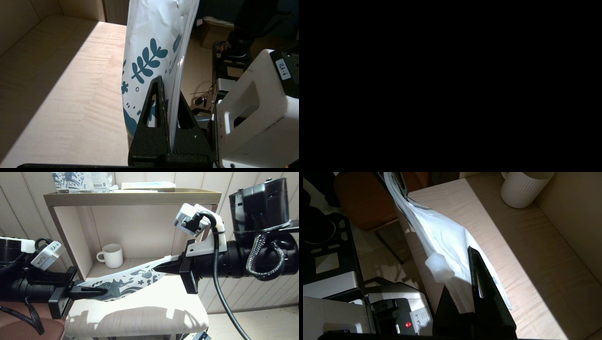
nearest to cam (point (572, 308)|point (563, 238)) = point (572, 308)
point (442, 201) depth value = 39.1 cm
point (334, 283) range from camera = 41.2 cm
